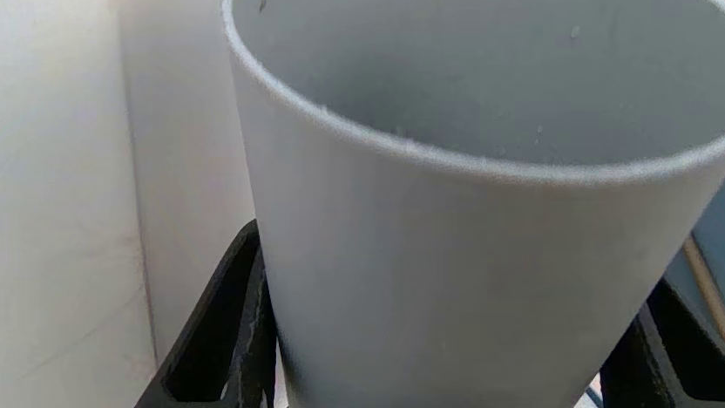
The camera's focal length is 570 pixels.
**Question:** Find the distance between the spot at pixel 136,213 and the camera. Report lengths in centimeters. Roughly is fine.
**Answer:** Roughly 12 centimeters.

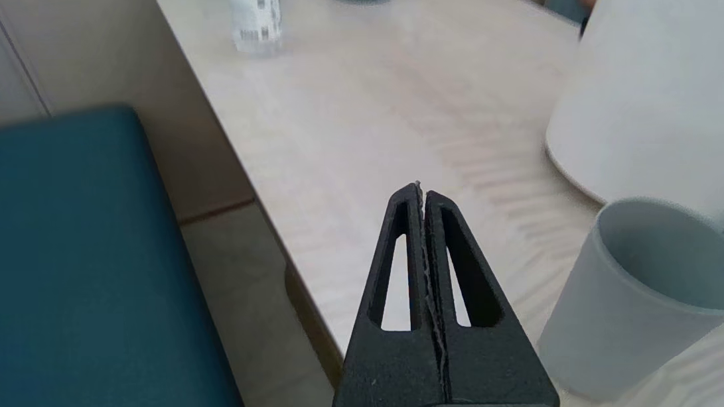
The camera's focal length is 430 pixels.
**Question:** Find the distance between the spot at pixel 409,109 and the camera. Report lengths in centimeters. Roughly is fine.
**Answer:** Roughly 54 centimeters.

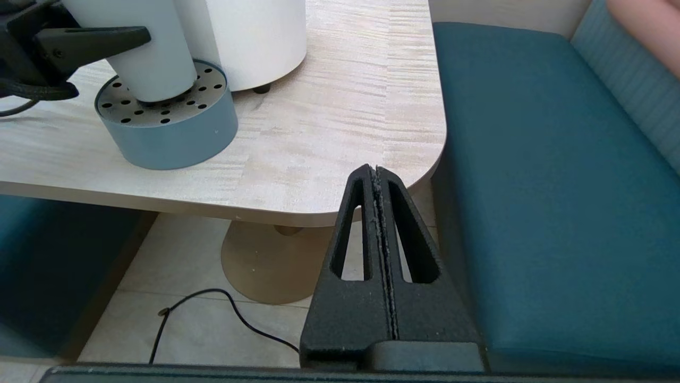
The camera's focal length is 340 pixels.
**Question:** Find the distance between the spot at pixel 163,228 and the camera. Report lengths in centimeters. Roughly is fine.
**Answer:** Roughly 114 centimeters.

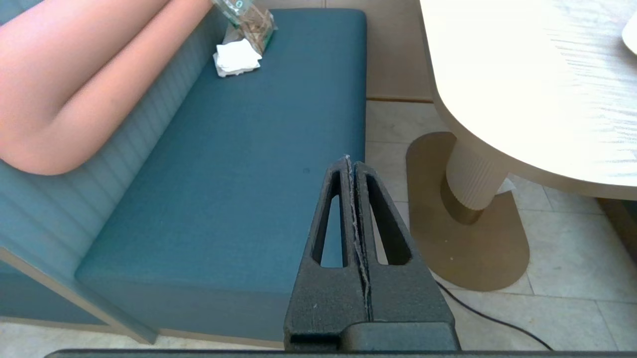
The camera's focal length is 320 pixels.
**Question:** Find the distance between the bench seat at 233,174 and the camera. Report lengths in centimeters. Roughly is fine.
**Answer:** Roughly 74 centimeters.

